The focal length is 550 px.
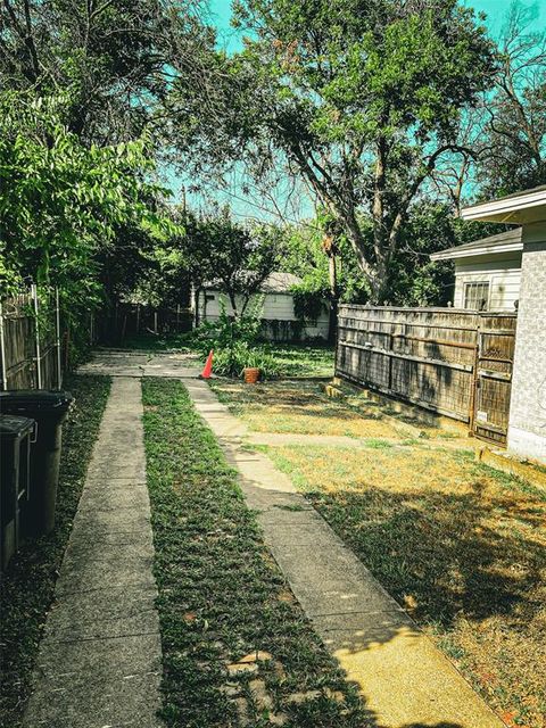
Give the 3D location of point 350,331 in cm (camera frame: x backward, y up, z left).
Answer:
(-1432, 84, -203)

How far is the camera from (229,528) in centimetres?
491

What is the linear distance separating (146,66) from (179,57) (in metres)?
1.46

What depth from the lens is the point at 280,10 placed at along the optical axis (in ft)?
59.4

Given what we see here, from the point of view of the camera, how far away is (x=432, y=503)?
5.83 m

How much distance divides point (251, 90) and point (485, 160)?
13.8 meters

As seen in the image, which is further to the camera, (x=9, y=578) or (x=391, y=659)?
(x=9, y=578)

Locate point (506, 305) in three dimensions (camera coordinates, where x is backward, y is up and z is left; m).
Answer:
(-13.93, 1.48, -5.92)

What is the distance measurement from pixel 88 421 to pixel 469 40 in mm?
16167

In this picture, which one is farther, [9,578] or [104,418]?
[104,418]

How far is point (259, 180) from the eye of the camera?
50.2 feet

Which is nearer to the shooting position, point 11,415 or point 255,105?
point 11,415

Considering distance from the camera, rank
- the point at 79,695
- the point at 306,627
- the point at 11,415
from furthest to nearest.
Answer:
the point at 11,415, the point at 306,627, the point at 79,695

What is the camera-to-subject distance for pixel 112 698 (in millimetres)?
2703

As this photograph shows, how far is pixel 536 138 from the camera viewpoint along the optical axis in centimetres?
2419

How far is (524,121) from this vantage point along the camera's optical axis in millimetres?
23891

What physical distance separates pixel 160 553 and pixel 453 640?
2.22 meters

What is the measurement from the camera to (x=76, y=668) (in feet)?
9.61

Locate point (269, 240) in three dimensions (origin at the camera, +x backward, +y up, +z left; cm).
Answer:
(-2488, 558, 18)

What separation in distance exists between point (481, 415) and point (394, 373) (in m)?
3.20

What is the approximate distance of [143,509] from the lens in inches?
208

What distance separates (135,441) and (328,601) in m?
4.78

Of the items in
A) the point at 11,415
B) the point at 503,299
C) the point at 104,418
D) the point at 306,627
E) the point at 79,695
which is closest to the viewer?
the point at 79,695
